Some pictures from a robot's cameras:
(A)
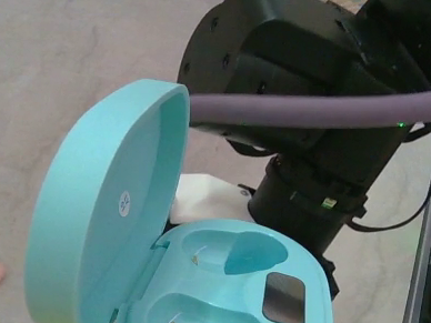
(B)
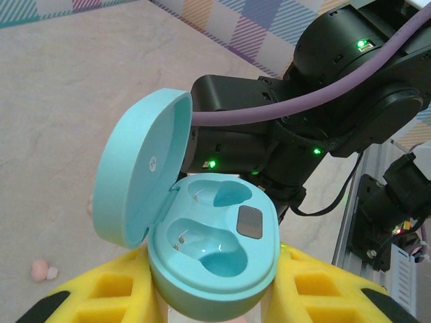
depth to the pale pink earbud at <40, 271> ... 265 mm
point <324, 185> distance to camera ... 494 mm
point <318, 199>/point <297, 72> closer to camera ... point <297, 72>
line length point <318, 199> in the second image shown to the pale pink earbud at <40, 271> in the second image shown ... 417 mm
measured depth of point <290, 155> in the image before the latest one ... 240 mm
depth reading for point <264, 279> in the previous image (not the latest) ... 90 mm
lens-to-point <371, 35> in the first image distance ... 211 mm
